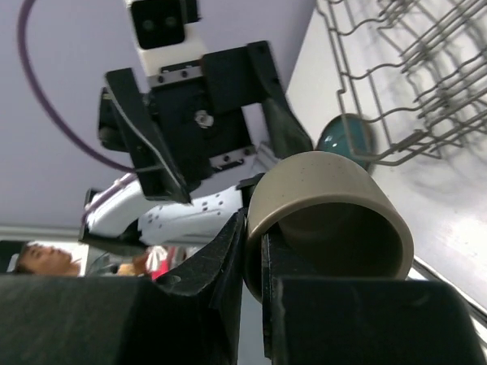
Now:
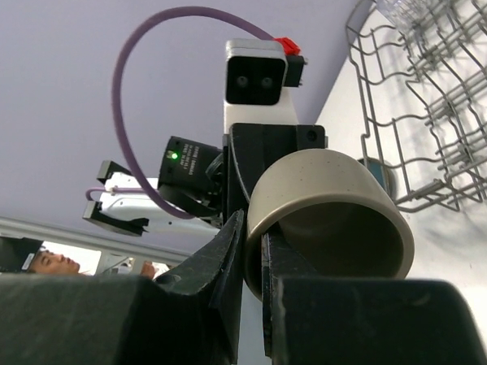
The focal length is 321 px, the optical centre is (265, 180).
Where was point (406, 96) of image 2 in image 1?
[380, 44]
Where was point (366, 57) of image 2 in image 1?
[334, 6]
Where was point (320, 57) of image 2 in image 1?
[286, 11]
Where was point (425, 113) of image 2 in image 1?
[400, 60]
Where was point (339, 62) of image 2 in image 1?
[306, 14]
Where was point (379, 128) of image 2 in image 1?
[354, 81]
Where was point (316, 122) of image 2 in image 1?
[290, 82]
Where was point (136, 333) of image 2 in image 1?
on the gripper
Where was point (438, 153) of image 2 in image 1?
[416, 101]
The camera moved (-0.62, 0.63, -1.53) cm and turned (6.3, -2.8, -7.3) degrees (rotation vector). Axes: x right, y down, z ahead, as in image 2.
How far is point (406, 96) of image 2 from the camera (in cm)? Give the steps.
Match in image 1: (380, 44)
Lens distortion: small
Without the rotation = (380, 44) rotated by (-6.3, 2.8, 7.3) degrees = (407, 98)
Shift in y = 98 - 96 = 2 px, too small to triangulate
Depth ~ 55.4 cm
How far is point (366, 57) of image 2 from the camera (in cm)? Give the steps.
Match in image 1: (334, 6)
Lens distortion: small
Without the rotation = (334, 6) rotated by (-6.3, 2.8, 7.3) degrees = (365, 58)
Shift in x = 365 - 366 = -1 px, too small to triangulate
Depth ~ 70.1 cm
